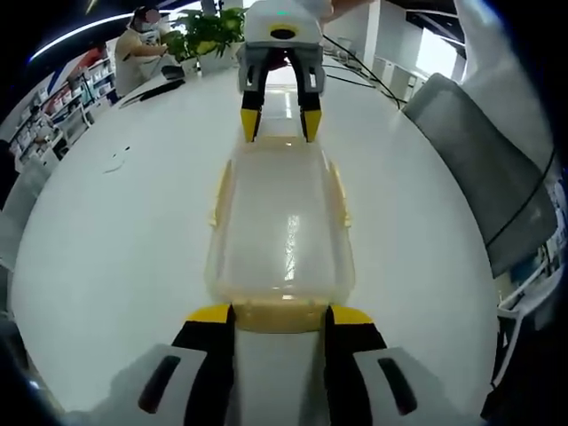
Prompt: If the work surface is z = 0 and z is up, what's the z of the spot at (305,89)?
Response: About 2.8 in

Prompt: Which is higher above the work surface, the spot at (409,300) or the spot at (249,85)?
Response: The spot at (249,85)

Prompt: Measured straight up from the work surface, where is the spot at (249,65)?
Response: About 3.9 in

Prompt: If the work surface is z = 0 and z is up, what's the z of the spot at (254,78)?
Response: About 3.3 in

